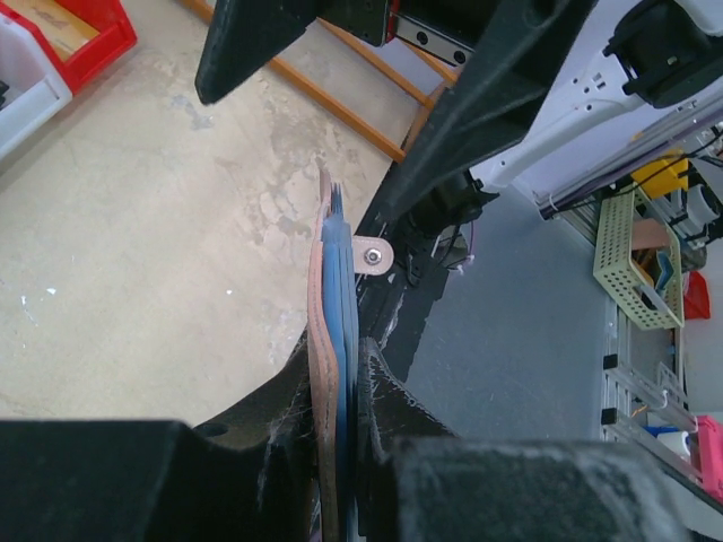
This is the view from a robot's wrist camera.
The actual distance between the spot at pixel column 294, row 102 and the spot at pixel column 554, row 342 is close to 59.6 cm.
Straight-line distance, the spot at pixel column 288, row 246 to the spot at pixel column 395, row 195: 41.5 cm.
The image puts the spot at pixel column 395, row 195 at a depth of 16.1 cm.
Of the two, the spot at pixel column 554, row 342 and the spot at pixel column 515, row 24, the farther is the spot at pixel column 554, row 342.
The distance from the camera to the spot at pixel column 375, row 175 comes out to 69.5 cm.
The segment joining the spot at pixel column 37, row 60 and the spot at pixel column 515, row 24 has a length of 47.0 cm.
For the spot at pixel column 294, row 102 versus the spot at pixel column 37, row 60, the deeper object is the spot at pixel column 294, row 102.
